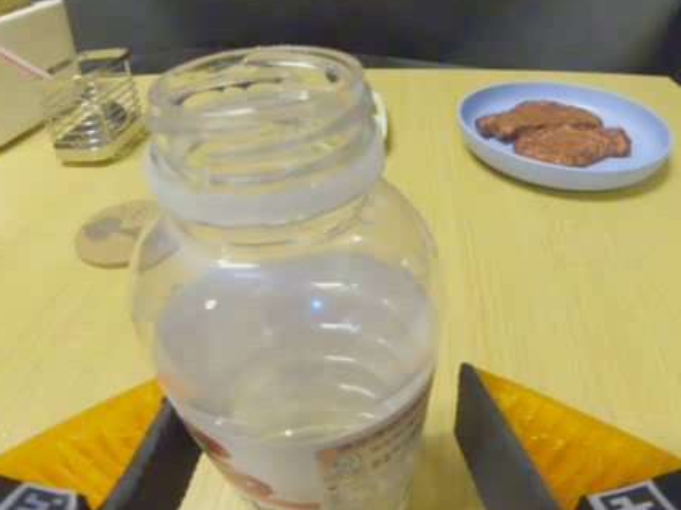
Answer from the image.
<question>Measure the straight-line distance from the spot at x=219, y=266 to the spot at x=128, y=118.
A. 47.0 cm
B. 73.9 cm
C. 116.0 cm</question>
<answer>A</answer>
<question>Give me the depth of the spot at x=128, y=118.
A. 48.9 cm
B. 89.5 cm</question>
<answer>A</answer>
<question>From this vantage point, how far off is the spot at x=273, y=34?
A. 21.3 cm
B. 74.8 cm
C. 39.9 cm
D. 11.3 cm</question>
<answer>B</answer>
<question>Depth to the spot at x=284, y=236, please.
A. 8.9 cm
B. 4.4 cm</question>
<answer>A</answer>
<question>How far is the spot at x=490, y=357 from where the picture was taken?
A. 26.3 cm
B. 13.8 cm</question>
<answer>A</answer>
<question>How far away does the spot at x=522, y=104 sit from the point where this was shot?
A. 24.4 cm
B. 45.3 cm</question>
<answer>B</answer>
